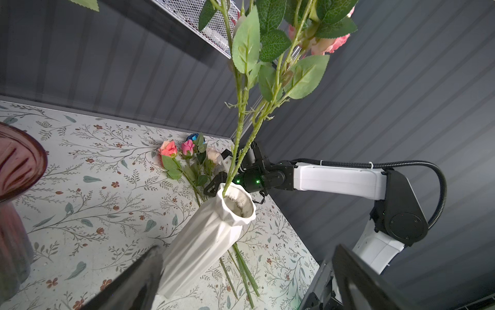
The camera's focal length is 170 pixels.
Q: Along the horizontal axis of the image, is the white vase left or right of the leaf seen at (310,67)?
A: left
Q: Which way does the leaf have to go in the picture to reach the white vase? Up or down?
A: down
Q: Moving forward 0.09 m, would the gripper's fingertips go farther than the leaf? Reply YES or NO.
A: NO
